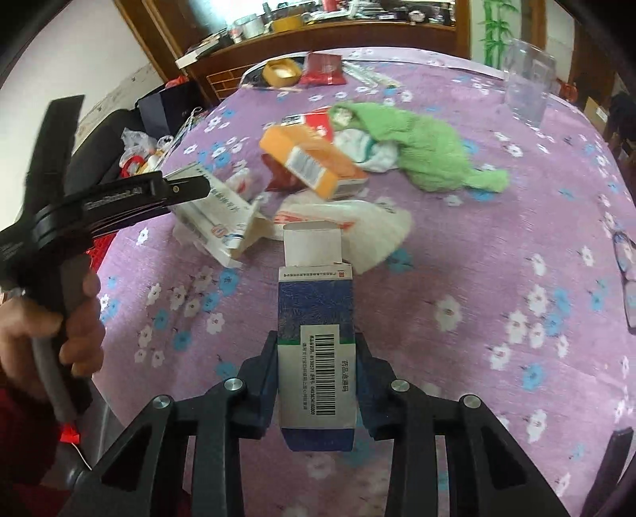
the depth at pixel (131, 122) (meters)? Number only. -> 0.816
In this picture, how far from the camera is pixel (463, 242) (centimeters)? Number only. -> 17.9
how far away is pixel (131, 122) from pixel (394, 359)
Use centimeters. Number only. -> 148.3
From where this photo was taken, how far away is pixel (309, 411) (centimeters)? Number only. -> 9.4
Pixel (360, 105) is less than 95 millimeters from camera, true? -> No.
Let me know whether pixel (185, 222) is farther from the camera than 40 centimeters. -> No.
